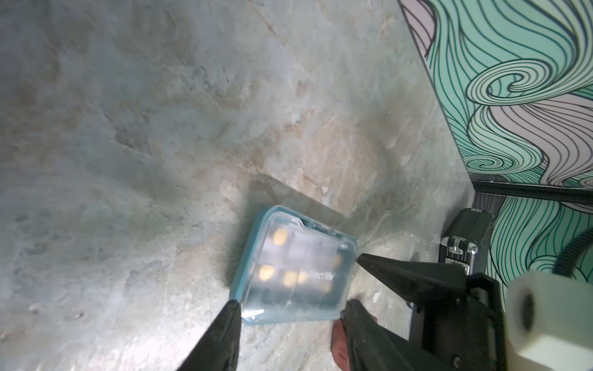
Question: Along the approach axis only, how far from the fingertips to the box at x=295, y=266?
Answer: 56 millimeters.

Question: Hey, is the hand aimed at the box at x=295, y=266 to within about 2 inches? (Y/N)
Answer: Y.

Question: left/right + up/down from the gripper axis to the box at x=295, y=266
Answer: Right 2 millimeters; down 36 millimeters.

